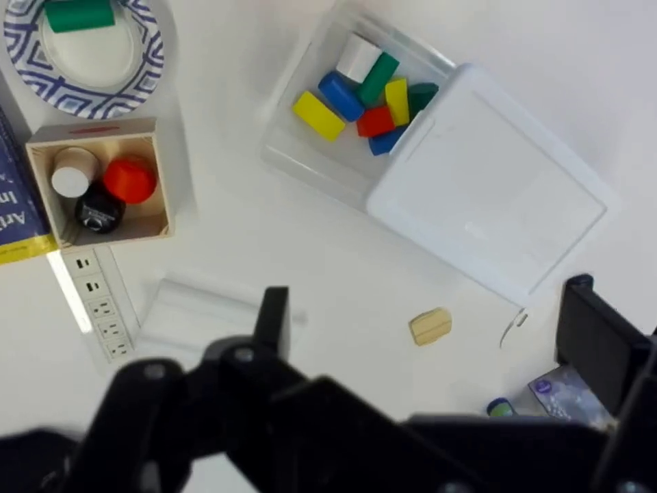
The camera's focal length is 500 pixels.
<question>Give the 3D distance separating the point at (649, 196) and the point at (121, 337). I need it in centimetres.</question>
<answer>Looks like 87.4 cm.</answer>
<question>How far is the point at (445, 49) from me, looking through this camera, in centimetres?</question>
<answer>Maybe 62.8 cm.</answer>
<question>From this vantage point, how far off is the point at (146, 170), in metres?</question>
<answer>Its depth is about 0.600 m.</answer>
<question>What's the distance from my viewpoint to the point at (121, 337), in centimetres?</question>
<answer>Its depth is about 74.4 cm.</answer>
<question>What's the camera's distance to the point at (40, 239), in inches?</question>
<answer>Roughly 24.0 in from the viewpoint.</answer>
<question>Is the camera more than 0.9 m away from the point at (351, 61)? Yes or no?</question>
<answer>no</answer>
